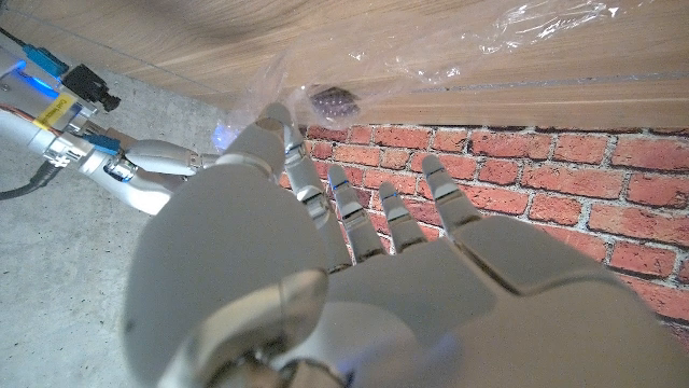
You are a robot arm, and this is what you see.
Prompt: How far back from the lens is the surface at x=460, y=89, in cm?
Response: Around 45.3 cm.

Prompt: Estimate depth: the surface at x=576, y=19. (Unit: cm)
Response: About 24.9 cm from the camera.

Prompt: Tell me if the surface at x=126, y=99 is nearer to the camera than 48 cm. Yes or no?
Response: No

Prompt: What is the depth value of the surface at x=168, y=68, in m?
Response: 0.590 m from the camera.

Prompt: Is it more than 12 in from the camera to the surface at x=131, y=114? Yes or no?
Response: Yes

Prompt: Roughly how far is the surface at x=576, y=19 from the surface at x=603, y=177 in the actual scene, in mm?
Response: Straight line: 473 mm.

